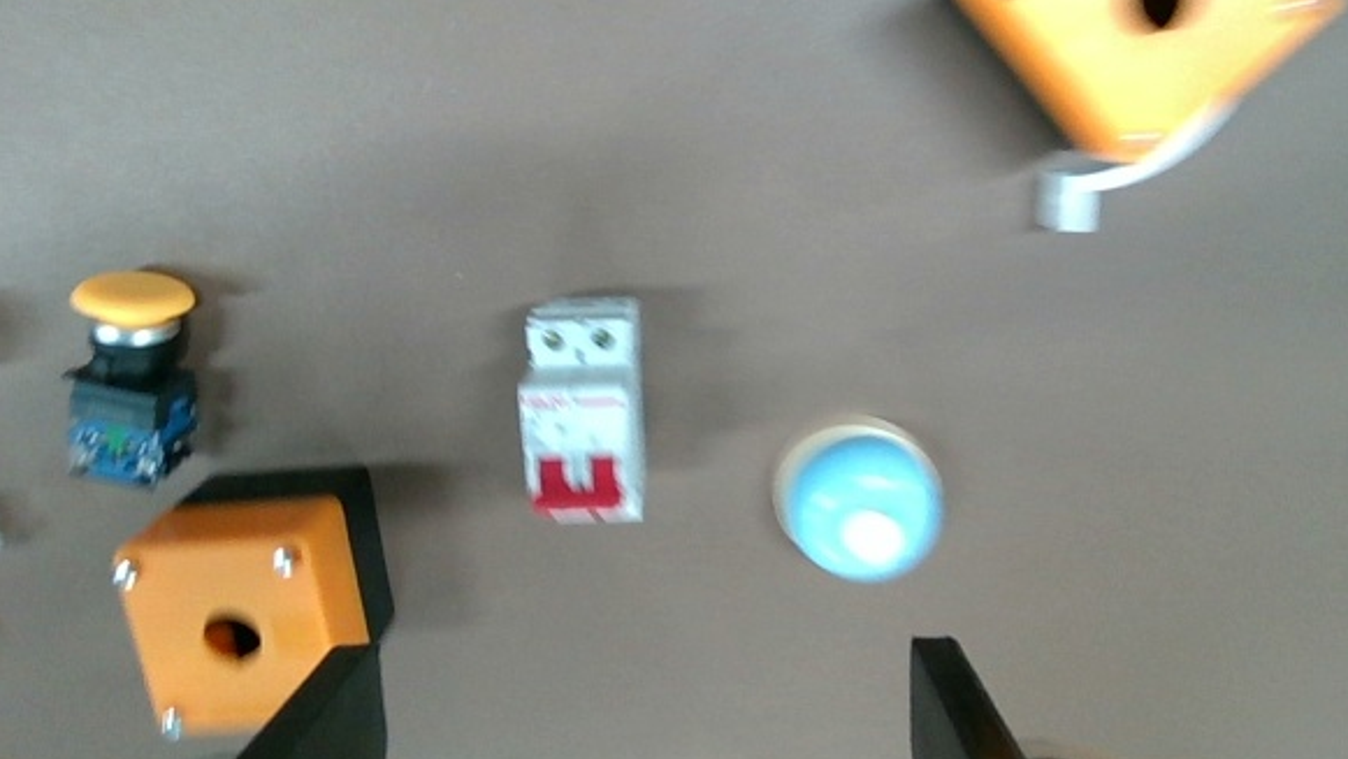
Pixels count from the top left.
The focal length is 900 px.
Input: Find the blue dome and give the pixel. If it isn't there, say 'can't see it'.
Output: (857, 497)
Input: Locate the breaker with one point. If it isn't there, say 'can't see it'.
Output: (585, 409)
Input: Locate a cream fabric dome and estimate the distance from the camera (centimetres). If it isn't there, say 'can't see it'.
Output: can't see it
